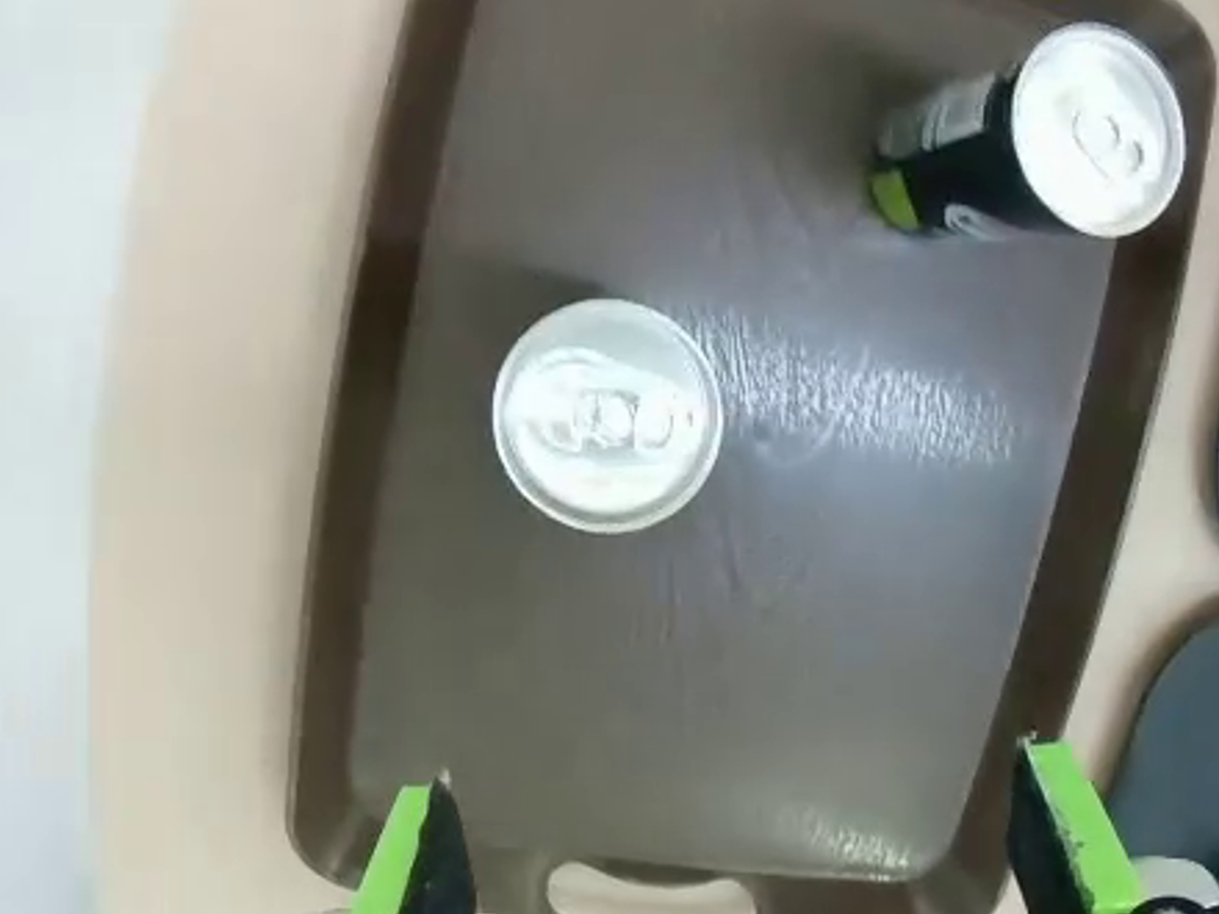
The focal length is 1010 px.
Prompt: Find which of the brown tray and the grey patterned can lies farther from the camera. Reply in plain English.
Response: It's the brown tray.

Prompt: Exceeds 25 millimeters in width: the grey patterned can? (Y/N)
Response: Y

